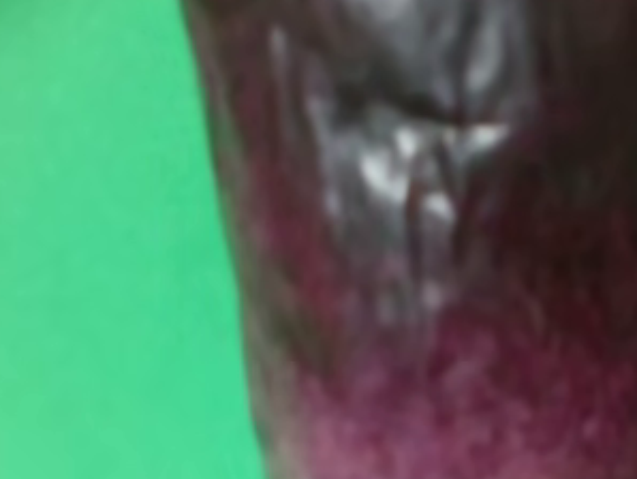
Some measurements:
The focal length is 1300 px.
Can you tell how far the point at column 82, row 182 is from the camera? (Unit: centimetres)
Depth: 22.3 centimetres.

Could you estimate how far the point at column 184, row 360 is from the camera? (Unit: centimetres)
Around 22.4 centimetres.

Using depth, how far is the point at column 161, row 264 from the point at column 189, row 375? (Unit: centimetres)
2.0 centimetres

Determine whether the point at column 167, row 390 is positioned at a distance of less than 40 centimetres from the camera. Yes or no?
Yes

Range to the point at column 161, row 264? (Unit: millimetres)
It's about 222 millimetres away.

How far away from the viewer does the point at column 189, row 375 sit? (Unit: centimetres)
Estimated at 22.4 centimetres.

